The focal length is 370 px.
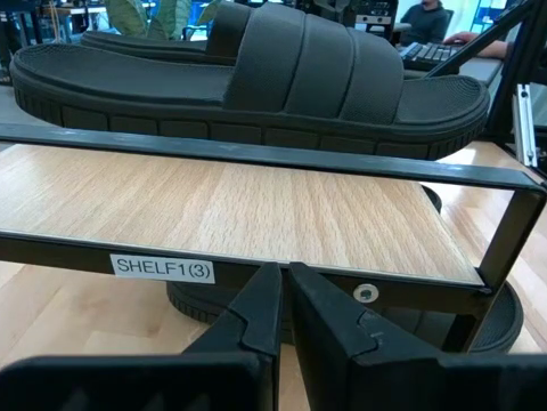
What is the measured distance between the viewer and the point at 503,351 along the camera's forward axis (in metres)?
0.27

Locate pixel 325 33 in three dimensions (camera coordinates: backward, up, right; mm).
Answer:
(-182, 84, 25)

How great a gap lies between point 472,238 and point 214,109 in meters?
0.37

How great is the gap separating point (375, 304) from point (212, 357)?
3.80 inches

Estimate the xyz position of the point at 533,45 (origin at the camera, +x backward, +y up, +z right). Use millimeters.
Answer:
(-672, 279, 452)

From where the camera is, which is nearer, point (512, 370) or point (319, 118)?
point (512, 370)

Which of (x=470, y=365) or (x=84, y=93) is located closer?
(x=470, y=365)

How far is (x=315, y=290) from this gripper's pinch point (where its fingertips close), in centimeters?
2.6

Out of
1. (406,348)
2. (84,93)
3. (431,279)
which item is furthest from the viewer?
(84,93)

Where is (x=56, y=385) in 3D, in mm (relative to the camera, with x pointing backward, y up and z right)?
(-34, -18, -21)

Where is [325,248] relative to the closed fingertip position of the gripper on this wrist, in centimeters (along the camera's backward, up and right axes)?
(-1.6, 0.6, 1.5)

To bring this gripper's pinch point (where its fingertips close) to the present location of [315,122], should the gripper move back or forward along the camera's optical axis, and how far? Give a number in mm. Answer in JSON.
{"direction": "forward", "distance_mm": 61}

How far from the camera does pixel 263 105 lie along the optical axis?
0.566ft

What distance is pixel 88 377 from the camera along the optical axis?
3.4 cm

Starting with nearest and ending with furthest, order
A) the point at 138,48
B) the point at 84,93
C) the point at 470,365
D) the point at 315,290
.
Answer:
the point at 470,365
the point at 315,290
the point at 84,93
the point at 138,48

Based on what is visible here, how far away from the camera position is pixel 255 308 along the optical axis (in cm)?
7.4

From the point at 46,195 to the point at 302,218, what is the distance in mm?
100

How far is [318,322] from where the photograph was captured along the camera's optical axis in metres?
0.08

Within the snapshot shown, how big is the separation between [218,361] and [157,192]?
12.2cm

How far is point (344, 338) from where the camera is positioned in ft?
0.21

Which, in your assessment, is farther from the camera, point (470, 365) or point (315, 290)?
point (315, 290)

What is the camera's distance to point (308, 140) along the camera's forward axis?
17.2 centimetres

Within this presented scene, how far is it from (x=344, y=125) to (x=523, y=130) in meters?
0.66

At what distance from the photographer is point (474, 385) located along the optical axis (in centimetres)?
3.8

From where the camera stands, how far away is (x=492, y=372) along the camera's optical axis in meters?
0.04

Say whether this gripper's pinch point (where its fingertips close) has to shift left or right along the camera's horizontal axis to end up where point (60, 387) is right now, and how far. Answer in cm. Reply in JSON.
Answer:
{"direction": "left", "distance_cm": 2.3}

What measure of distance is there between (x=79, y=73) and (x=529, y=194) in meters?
0.20
